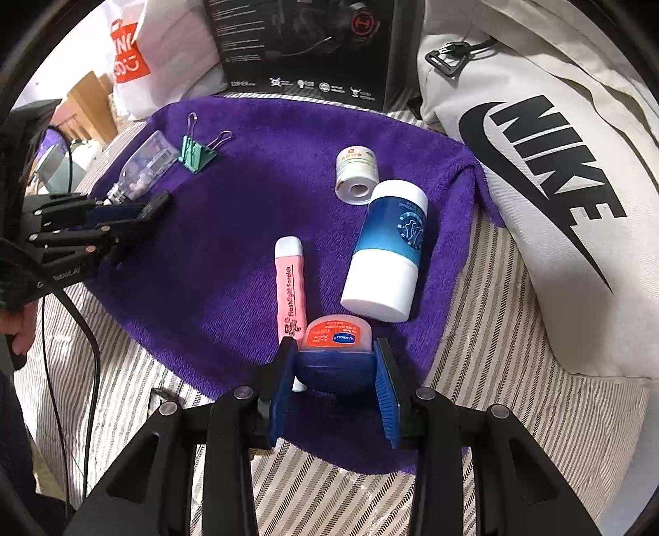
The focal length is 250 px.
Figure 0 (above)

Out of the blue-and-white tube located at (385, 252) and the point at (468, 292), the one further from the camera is the point at (468, 292).
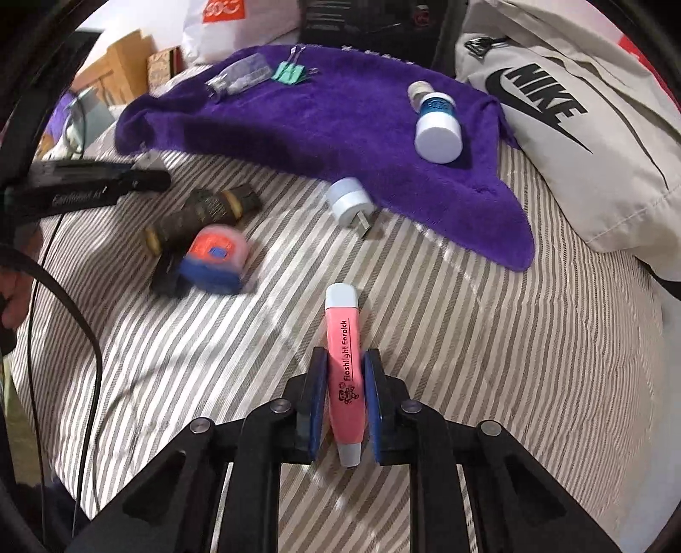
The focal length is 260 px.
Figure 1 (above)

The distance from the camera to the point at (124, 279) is 13.3cm.
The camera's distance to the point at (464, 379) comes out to 12.5cm.
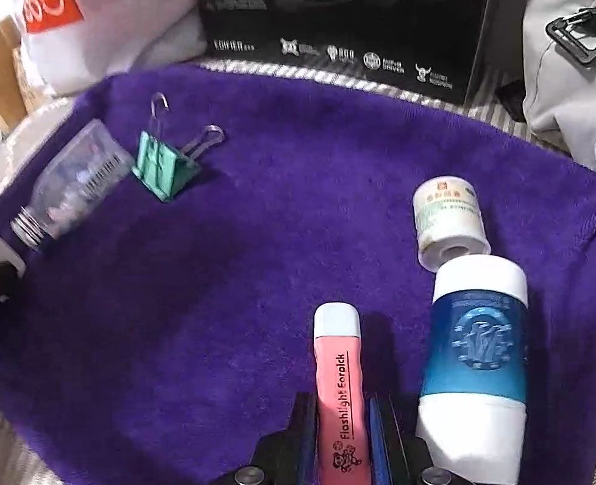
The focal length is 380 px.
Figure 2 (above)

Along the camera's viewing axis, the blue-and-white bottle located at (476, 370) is 9.6cm out.
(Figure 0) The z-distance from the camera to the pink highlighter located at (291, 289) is 13.7cm.
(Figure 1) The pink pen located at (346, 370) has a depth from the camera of 11.1cm.
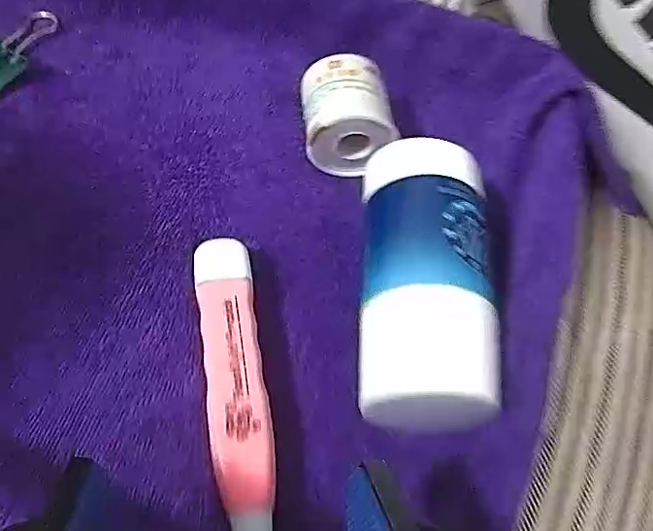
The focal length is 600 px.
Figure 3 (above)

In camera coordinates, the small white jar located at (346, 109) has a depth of 18.0cm.
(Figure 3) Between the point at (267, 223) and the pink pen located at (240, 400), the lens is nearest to the pink pen located at (240, 400).
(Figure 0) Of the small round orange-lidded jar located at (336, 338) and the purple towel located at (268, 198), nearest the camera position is the small round orange-lidded jar.
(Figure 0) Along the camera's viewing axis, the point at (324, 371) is 10.0cm out.
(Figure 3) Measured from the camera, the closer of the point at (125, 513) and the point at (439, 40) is the point at (125, 513).
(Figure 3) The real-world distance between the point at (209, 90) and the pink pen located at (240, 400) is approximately 12.3cm.
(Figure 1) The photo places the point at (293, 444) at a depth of 6.5cm.
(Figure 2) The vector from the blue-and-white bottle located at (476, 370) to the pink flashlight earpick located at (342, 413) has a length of 4.4cm.
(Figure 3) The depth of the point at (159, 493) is 14.3cm.
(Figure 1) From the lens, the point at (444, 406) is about 11.9cm away.
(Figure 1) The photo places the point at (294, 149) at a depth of 14.7cm.
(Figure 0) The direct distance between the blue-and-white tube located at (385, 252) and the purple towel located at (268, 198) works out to 10.2cm.
